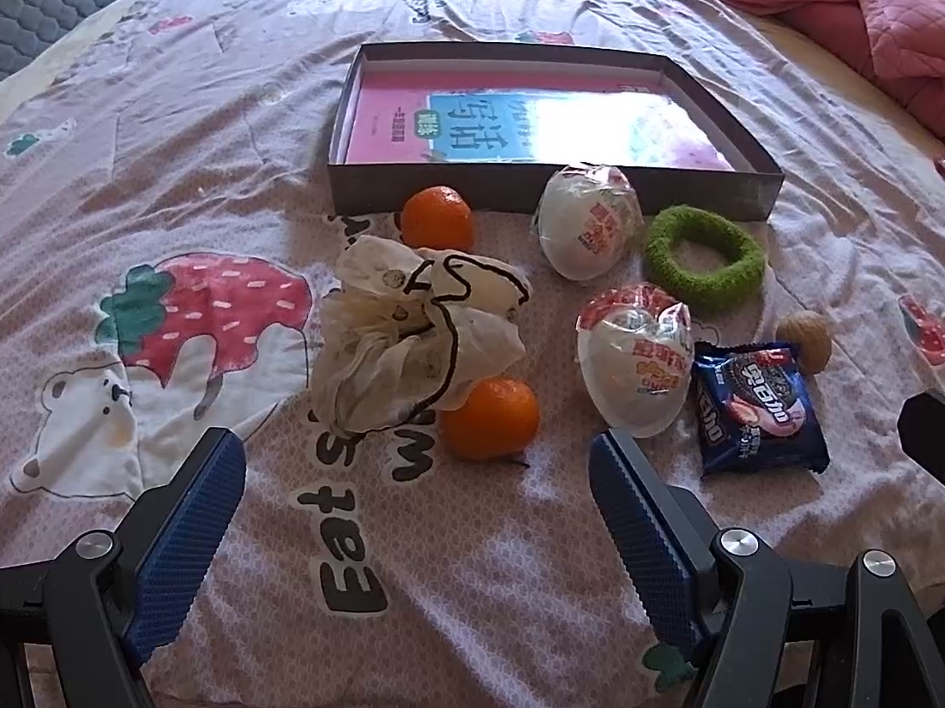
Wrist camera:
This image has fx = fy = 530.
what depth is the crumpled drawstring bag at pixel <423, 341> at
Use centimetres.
Close to 18.6cm.

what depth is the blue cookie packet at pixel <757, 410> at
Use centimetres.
Close to 18.8cm.

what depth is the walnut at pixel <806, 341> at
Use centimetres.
Close to 21.4cm.

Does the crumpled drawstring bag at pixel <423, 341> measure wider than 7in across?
No

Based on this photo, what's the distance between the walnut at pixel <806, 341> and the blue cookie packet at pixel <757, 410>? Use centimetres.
Best guess: 6.2cm.

